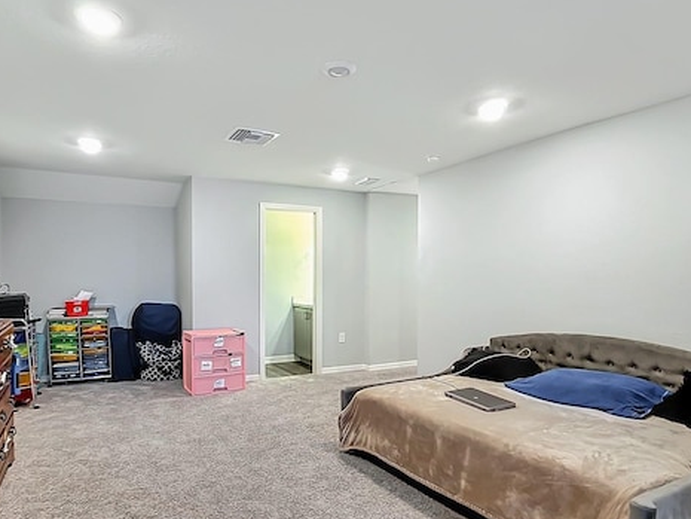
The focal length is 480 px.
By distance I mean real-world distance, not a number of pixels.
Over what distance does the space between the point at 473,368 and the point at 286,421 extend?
5.53 ft

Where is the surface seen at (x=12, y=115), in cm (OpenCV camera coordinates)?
(-240, -104, 336)

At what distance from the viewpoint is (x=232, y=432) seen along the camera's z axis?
3885mm

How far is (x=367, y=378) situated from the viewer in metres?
5.99

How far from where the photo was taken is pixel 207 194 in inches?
219

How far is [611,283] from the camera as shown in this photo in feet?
11.6

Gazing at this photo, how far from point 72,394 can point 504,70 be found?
5.14m

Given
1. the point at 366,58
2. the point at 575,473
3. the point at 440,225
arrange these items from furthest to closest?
the point at 440,225 → the point at 366,58 → the point at 575,473

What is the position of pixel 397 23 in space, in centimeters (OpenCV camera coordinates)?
(23, -107, 220)

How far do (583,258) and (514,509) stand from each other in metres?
2.15

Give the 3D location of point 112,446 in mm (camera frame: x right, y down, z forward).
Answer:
(-1769, 1418, 3501)

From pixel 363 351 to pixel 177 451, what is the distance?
3.49 m

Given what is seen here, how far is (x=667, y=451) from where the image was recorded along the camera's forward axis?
227cm

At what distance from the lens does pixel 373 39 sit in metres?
2.35

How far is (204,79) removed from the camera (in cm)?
279

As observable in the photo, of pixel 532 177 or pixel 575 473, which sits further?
pixel 532 177

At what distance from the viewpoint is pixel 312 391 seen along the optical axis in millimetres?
5287

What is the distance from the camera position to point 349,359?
649 centimetres

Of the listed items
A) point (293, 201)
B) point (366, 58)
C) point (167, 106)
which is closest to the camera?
point (366, 58)

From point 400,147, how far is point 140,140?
2.26m

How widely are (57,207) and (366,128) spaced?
436 cm

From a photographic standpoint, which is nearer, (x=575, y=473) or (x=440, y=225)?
(x=575, y=473)

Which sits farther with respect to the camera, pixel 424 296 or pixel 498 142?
pixel 424 296
